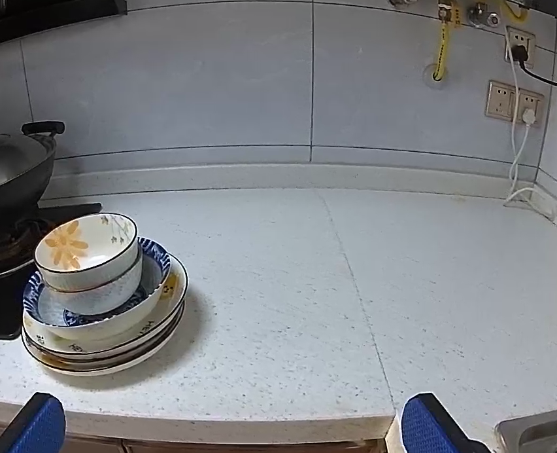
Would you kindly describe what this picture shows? A kitchen counter with some dishes on the left next to a stove with a pan, a tiled wall with power sockets behind, and two blue gripper fingers at the bottom edge.
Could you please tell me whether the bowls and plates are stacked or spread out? The bowls and plates are stacked in a single pile.
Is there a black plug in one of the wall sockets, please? Yes, there is.
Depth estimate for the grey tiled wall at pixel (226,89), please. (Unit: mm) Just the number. 742
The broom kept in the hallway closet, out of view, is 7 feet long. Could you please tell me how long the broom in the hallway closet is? The broom in the hallway closet is 7 feet long.
